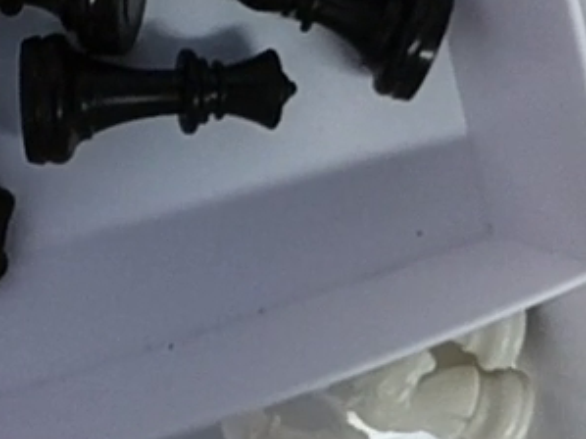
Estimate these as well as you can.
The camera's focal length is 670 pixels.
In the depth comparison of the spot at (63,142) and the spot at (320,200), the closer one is the spot at (63,142).
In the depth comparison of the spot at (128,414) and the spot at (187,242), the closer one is the spot at (128,414).
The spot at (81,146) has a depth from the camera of 10 centimeters.
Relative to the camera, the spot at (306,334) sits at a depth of 10 centimeters.
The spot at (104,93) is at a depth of 9 centimeters.
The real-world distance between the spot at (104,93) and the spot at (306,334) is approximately 5 centimeters.
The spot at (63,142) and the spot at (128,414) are 4 centimeters apart.
